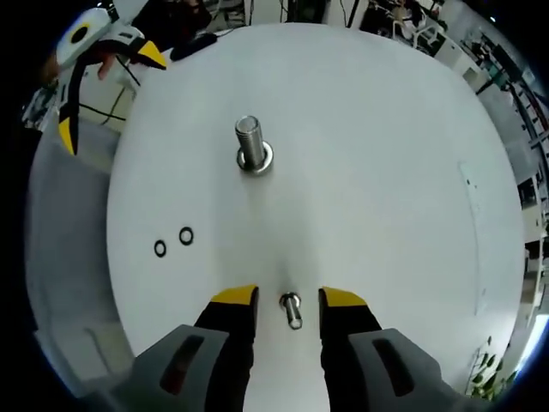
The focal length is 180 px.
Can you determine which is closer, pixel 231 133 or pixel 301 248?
pixel 301 248

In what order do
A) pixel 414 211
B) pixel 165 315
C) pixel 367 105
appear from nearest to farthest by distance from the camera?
pixel 165 315 → pixel 414 211 → pixel 367 105

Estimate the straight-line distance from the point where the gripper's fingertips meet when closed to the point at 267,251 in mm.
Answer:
52

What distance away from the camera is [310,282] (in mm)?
163

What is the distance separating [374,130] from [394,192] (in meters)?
0.087

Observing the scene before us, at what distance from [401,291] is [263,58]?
15.44 inches

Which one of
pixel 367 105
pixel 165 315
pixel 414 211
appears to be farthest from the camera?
pixel 367 105

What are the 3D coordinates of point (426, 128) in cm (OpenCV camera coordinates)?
(24.5, -13.8, 20.8)

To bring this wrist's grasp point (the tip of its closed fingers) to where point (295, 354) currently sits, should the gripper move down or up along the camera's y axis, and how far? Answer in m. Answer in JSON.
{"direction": "down", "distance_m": 0.088}

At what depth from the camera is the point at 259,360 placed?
144 mm

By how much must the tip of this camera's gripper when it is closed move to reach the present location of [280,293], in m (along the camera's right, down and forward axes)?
(-0.005, 0.017, 0.036)

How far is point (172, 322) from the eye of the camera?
150 millimetres

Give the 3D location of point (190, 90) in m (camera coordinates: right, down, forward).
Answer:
(-0.141, -0.187, 0.213)

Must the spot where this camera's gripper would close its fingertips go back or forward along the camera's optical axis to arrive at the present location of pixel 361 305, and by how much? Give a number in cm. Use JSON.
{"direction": "back", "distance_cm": 4.9}

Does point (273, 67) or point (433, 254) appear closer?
point (433, 254)

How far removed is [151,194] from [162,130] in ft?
0.308

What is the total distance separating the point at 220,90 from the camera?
21.1cm

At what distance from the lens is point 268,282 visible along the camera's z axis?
163mm

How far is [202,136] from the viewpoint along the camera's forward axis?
7.64 inches

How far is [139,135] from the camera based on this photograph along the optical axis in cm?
19.8

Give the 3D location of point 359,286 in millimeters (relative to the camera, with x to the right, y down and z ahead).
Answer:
(81, 77, 163)

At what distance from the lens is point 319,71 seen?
222mm

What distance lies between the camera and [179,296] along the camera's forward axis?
0.157 metres

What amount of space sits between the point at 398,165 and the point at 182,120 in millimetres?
290

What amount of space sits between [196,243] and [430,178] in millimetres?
305

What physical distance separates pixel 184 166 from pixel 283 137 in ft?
0.392
